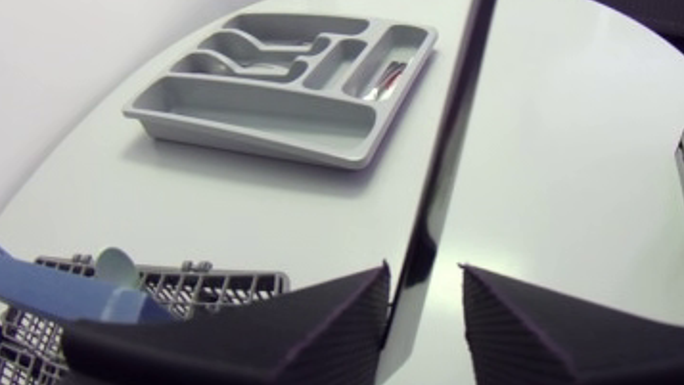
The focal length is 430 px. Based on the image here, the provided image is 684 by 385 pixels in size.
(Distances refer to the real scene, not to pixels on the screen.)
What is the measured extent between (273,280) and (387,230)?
17.7 centimetres

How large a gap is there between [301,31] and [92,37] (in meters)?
0.401

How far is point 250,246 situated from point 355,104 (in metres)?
0.186

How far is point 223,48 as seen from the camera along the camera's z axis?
25.87 inches

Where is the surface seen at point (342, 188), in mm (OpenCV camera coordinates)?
(0, -4, 426)

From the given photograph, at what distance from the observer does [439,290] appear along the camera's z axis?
32.7 cm

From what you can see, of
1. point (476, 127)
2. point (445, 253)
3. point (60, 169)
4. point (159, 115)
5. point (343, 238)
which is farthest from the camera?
point (60, 169)

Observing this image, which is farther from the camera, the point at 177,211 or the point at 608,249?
the point at 177,211

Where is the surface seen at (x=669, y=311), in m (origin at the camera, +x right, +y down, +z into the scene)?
(0.247, 0.100, 0.257)

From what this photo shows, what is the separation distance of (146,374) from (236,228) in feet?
1.258

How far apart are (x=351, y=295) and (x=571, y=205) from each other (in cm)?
34.4

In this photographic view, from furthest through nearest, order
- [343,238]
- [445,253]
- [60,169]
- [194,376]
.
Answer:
[60,169]
[343,238]
[445,253]
[194,376]

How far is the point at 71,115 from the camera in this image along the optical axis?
666 millimetres

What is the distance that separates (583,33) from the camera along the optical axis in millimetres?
555

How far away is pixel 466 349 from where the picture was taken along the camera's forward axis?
288 millimetres

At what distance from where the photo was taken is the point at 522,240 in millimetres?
340

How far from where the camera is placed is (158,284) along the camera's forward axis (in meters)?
0.234

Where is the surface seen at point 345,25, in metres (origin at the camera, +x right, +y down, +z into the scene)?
(0.000, -0.245, 0.609)

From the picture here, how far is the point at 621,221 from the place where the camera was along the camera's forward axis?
32.5cm

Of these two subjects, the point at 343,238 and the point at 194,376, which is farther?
the point at 343,238

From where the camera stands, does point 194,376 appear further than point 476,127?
No

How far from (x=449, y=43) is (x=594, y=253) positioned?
1.287 ft

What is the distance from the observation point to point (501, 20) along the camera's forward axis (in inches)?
24.51
